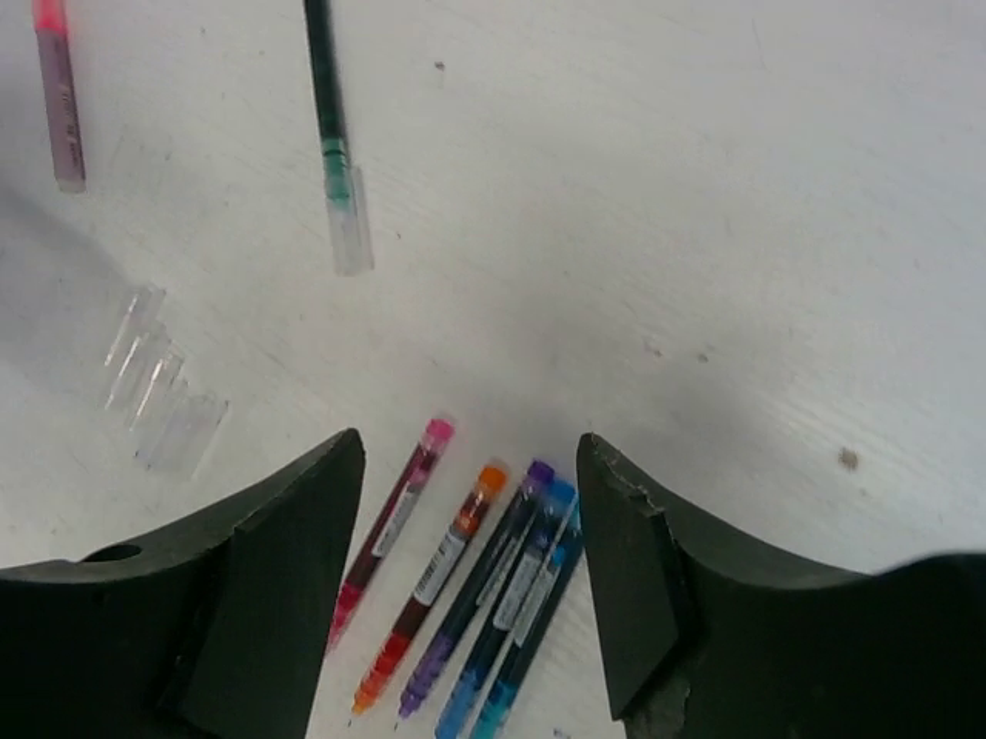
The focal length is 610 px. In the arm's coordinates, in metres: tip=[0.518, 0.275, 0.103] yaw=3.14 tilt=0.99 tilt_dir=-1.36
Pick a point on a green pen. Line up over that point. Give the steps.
Green pen: pixel (344, 177)
Where the gripper would land: (543, 437)
Offset right in the picture ≈ -0.082 m
Offset up in the picture ≈ 0.106 m
Picture right, in the arm's axes = (cos(yaw), sin(yaw)) = (cos(3.14), sin(3.14)) = (-1.000, 0.002)
Picture up, in the arm's axes = (-sin(yaw), cos(yaw)) = (-0.002, -1.000)
Move = offset right · picture right + offset up · picture up = -0.082 · (-1.000, 0.002) + 0.106 · (-0.002, -1.000) = (0.082, -0.106) m
Goal = tip + move = (0.518, 0.275) + (0.082, -0.106) = (0.600, 0.169) m
Length of the move = √(0.082² + (-0.106)²) = 0.134 m
Lined up before moving (within 0.02 m)? 0.134 ≥ 0.02, so no
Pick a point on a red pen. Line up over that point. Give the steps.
Red pen: pixel (490, 481)
Where the gripper would land: (543, 437)
Offset right in the picture ≈ -0.019 m
Offset up in the picture ≈ -0.016 m
Picture right, in the arm's axes = (cos(yaw), sin(yaw)) = (cos(3.14), sin(3.14)) = (-1.000, 0.002)
Picture up, in the arm's axes = (-sin(yaw), cos(yaw)) = (-0.002, -1.000)
Move = offset right · picture right + offset up · picture up = -0.019 · (-1.000, 0.002) + (-0.016) · (-0.002, -1.000) = (0.019, 0.016) m
Goal = tip + move = (0.518, 0.275) + (0.019, 0.016) = (0.537, 0.291) m
Length of the move = √(0.019² + 0.016²) = 0.025 m
Lined up before moving (within 0.02 m)? 0.025 ≥ 0.02, so no
